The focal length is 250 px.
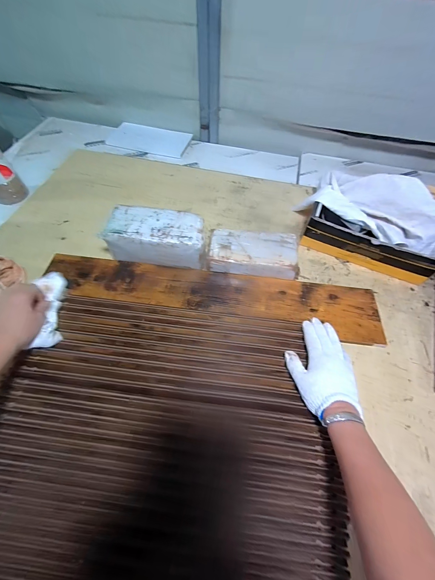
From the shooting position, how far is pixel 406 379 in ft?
1.568

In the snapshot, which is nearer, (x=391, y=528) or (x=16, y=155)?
(x=391, y=528)

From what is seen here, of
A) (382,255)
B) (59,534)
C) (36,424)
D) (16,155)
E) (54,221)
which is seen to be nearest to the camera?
(59,534)

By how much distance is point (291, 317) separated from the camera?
1.701 feet

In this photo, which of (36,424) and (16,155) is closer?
(36,424)

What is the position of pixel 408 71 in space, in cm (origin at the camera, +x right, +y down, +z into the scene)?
(58.1, -66.7, 75.0)

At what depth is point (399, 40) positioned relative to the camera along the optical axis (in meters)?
0.715

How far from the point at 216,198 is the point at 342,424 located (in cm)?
64.0

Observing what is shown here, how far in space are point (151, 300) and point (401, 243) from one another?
0.574 m

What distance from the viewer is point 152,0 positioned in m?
0.812

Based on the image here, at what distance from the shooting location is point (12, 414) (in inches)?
15.23

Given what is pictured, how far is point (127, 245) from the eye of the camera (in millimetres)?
535

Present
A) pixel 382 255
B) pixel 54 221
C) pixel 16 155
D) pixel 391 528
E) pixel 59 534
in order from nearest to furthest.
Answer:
pixel 391 528 < pixel 59 534 < pixel 382 255 < pixel 54 221 < pixel 16 155

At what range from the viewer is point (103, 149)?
0.860 metres

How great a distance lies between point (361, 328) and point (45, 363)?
0.609 metres

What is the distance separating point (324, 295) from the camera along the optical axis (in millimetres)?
556

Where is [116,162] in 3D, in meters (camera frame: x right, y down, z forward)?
(-0.336, -0.424, 0.818)

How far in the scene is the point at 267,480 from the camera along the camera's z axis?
359 mm

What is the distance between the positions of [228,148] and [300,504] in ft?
3.384

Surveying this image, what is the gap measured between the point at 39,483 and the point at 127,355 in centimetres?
19.8

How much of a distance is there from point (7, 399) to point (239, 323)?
1.342ft

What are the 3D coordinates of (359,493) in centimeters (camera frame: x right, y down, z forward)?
(15.1, 21.8, 26.3)

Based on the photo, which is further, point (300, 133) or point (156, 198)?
point (300, 133)
